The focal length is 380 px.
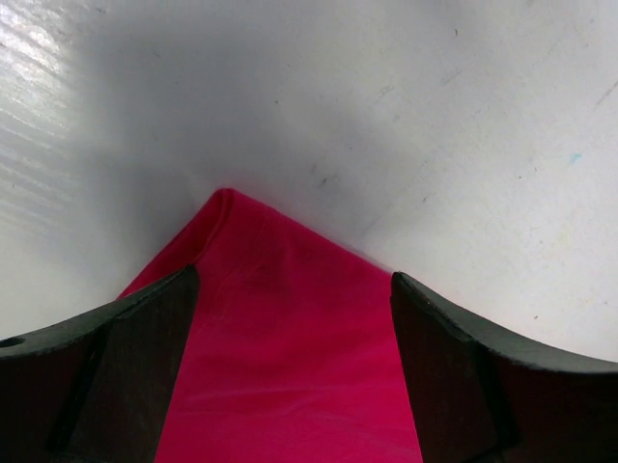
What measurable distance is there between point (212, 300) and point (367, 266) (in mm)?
75

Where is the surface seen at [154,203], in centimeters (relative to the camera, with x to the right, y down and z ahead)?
(-5.6, -1.1, 13.8)

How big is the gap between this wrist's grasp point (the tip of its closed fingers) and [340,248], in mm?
34

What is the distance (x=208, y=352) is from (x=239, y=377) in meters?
0.028

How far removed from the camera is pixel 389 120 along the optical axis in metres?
0.144

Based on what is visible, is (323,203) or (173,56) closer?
(173,56)

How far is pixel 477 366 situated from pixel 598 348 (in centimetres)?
34.0

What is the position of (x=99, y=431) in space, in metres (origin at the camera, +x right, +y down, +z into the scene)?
(-0.046, 0.044, 0.082)

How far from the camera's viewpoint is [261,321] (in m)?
0.184

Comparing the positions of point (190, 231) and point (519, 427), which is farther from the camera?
point (190, 231)

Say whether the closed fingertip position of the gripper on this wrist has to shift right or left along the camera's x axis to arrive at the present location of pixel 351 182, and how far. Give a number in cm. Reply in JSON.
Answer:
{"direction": "right", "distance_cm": 2.4}

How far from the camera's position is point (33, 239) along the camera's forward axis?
0.134 metres

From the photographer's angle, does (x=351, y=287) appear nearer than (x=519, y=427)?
No

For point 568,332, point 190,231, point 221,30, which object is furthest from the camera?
point 568,332

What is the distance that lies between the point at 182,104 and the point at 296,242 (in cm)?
7.1

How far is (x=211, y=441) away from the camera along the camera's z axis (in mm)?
233

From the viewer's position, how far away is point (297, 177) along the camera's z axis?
0.148m

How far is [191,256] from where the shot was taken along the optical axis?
154 mm

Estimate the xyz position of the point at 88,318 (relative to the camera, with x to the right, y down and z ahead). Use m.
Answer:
(-0.054, 0.021, 0.092)

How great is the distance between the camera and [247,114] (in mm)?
128

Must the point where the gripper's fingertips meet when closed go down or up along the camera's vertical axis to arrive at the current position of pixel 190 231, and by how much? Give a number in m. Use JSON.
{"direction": "up", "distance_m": 0.019}

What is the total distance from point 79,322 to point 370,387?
0.656ft

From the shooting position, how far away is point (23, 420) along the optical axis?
6.2 centimetres

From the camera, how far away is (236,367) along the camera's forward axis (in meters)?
0.199

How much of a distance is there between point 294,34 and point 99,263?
11.1 cm

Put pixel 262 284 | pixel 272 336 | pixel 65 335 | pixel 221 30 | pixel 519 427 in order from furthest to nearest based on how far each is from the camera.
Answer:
pixel 272 336
pixel 262 284
pixel 221 30
pixel 65 335
pixel 519 427

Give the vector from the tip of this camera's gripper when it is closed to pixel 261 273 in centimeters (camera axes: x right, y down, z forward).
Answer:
(-1.5, 0.0, 1.8)
